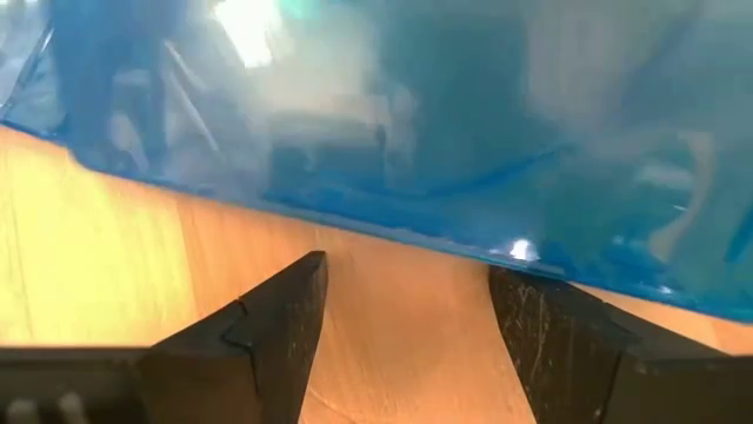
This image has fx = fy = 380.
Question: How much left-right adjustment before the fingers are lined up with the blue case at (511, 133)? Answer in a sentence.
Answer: The lateral move that lines the hand up with the blue case at (511, 133) is 1.1 in to the right.

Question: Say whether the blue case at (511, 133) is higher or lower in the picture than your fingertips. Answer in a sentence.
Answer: The blue case at (511, 133) is higher in the picture.

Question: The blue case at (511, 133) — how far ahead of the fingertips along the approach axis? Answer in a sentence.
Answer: The along-axis distance from the fingertips to the blue case at (511, 133) works out to 0.6 in.

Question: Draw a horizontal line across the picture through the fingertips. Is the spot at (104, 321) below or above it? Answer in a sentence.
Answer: In the picture, the spot at (104, 321) is below the fingertips.

